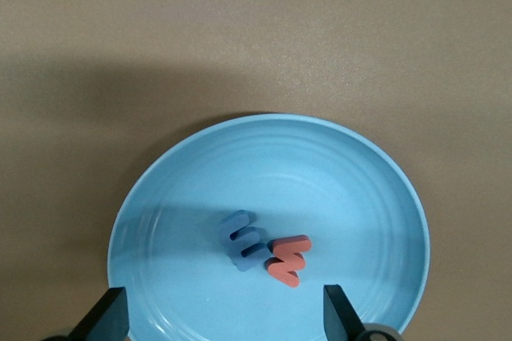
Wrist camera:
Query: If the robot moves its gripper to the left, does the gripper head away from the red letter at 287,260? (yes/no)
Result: Yes
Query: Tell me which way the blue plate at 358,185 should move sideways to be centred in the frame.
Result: Left
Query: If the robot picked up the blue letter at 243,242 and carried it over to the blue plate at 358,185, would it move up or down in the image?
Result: Up
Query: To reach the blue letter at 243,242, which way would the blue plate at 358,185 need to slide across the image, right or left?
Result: Left
